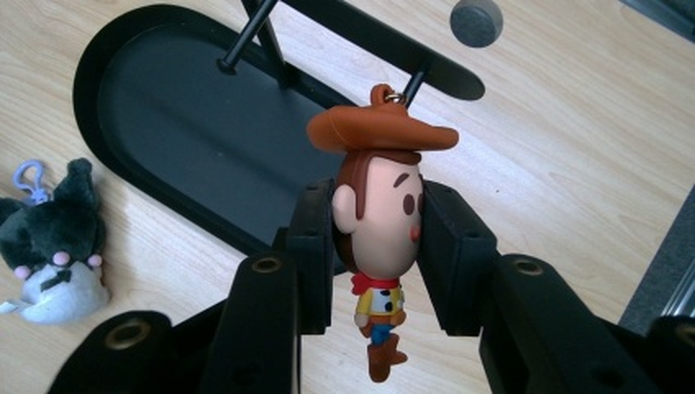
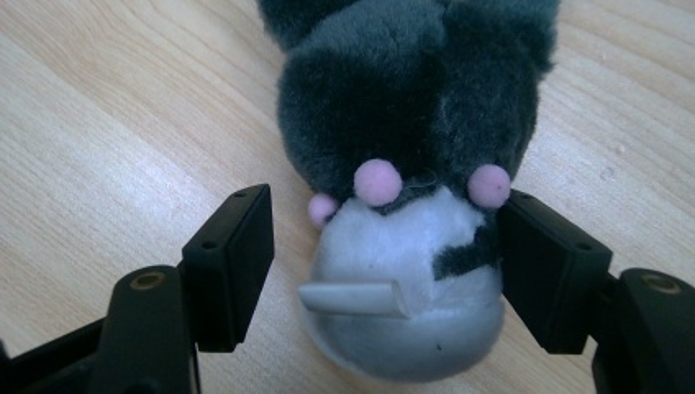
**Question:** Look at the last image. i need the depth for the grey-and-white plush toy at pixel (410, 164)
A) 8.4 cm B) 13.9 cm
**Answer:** A

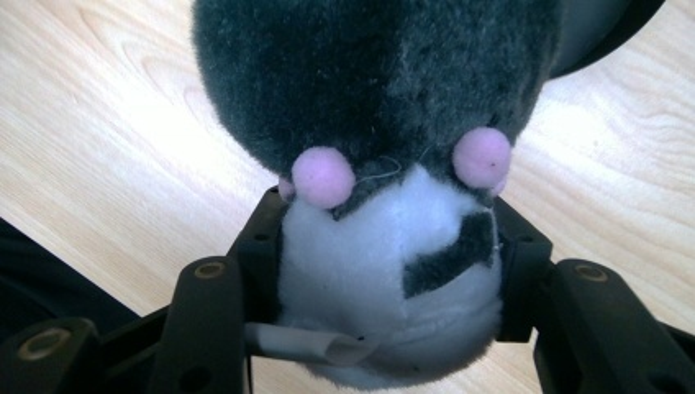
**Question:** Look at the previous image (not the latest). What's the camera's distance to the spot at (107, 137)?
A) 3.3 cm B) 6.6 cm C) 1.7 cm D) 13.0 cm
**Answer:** D

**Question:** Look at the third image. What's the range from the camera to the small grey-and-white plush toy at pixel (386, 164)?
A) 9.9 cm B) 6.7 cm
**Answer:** B

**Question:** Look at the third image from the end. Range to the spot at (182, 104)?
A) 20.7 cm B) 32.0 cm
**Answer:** B

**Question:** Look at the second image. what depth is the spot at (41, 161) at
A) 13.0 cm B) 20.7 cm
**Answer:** A

